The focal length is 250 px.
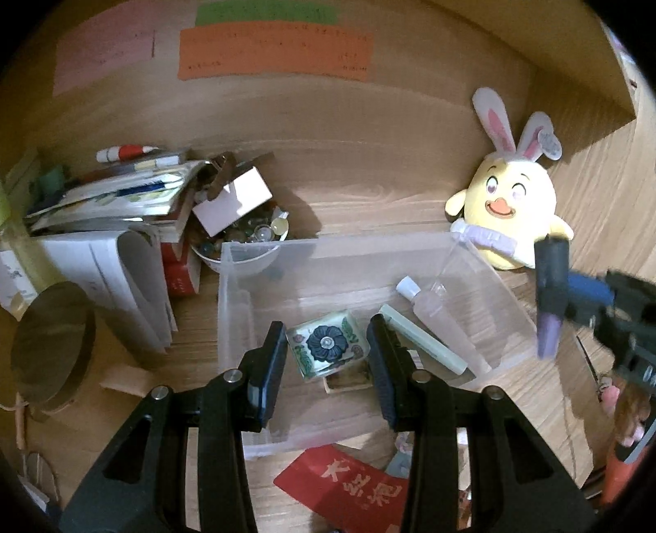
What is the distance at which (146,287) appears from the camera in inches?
6.30

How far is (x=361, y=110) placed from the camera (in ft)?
0.84

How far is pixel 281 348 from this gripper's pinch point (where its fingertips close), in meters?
0.04

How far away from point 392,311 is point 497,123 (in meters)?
0.32

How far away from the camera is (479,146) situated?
12.91 inches

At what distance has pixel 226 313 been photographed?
0.15 meters

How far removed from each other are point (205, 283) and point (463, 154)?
41.5 cm

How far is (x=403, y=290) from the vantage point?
27.4cm

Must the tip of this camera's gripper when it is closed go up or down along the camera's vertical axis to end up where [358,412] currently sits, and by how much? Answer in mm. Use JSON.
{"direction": "down", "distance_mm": 85}

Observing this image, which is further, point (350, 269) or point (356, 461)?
point (350, 269)

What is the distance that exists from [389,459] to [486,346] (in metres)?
0.16

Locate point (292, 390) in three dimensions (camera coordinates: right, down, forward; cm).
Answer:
(-3.0, 10.4, 19.2)

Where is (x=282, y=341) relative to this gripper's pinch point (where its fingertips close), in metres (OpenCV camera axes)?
(-0.019, -0.002, -0.027)

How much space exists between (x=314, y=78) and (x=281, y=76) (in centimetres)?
3.7

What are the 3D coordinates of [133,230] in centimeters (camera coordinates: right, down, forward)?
(-13.5, -2.5, 13.4)

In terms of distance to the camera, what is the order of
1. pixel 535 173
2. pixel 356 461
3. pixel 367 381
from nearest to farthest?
pixel 356 461
pixel 367 381
pixel 535 173

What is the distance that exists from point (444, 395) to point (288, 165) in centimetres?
28.2

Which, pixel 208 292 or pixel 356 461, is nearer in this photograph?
pixel 356 461

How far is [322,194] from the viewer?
0.32 metres

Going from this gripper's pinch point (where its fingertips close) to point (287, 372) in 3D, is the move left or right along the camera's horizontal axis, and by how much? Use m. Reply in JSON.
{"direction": "left", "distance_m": 0.035}

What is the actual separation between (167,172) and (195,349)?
0.519 ft

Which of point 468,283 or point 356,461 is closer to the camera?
point 356,461

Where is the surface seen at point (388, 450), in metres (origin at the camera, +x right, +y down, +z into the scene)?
(0.048, 0.148, 0.159)

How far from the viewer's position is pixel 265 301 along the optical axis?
0.826 feet

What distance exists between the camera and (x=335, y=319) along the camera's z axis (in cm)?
12.2

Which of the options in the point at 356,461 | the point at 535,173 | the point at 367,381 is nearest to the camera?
the point at 356,461

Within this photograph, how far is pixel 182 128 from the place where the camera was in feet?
0.68
